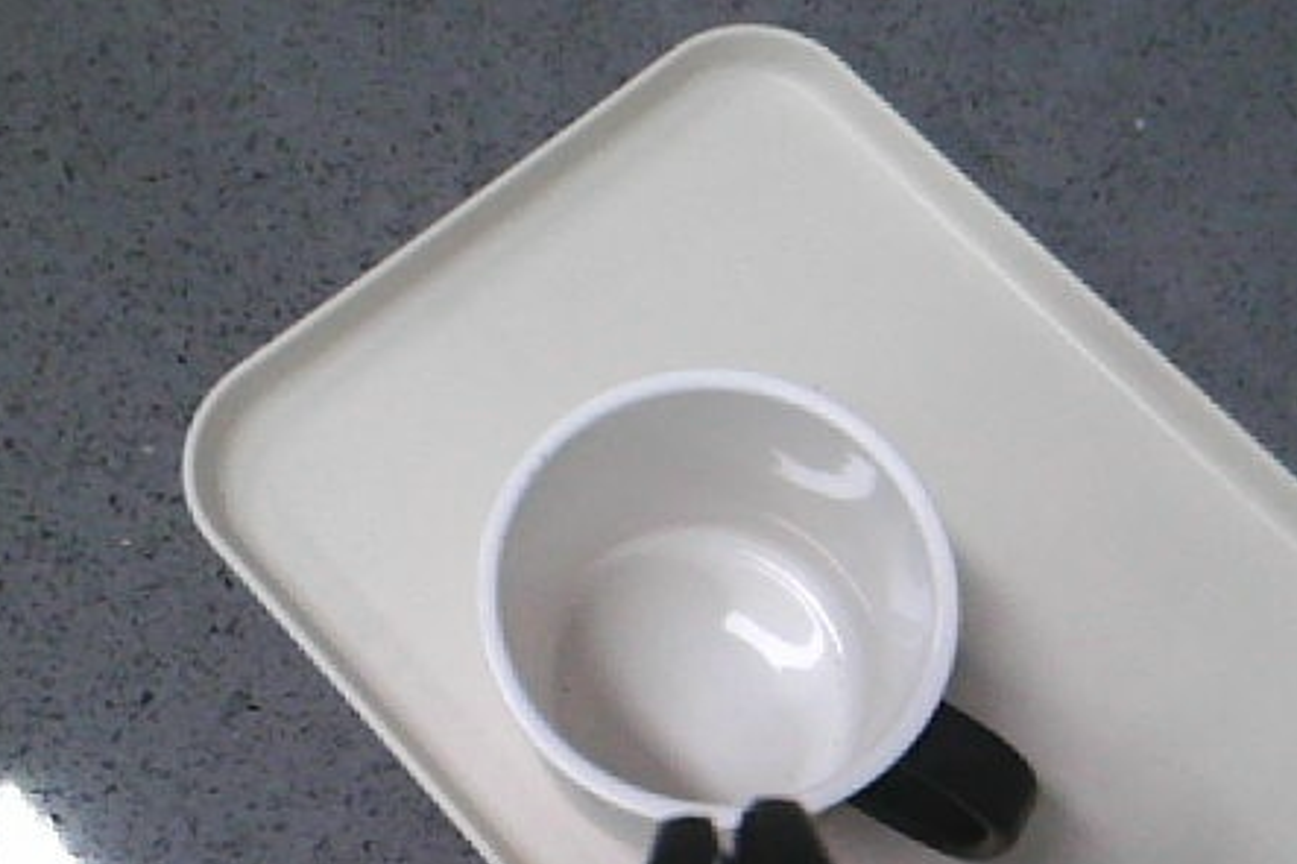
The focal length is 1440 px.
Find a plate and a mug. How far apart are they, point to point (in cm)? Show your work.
Plate: at (1292, 771), depth ≈ 36.6 cm
Mug: at (718, 566), depth ≈ 37.3 cm
Gap in the image plane ≈ 15.4 cm
Depth gap = 37.3 - 36.6 = 0.7 cm
Total distance = √(gap in the image plane² + depth gap²) = √(15.4² + 0.7²) = 15.4 cm
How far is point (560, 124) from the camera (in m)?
0.42
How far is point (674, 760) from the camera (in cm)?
35.3
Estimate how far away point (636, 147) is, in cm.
41.6
